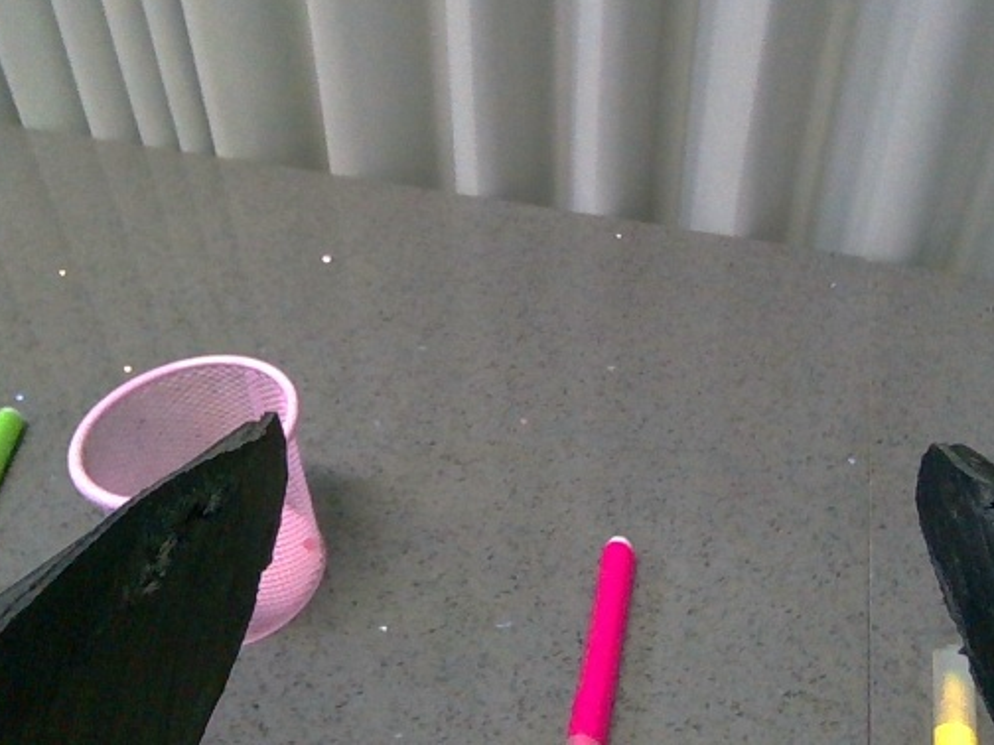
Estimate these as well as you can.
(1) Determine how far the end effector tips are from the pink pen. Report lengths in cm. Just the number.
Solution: 26.3
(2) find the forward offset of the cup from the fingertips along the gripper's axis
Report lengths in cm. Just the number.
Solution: 20.7
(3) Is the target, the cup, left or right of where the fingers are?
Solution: left
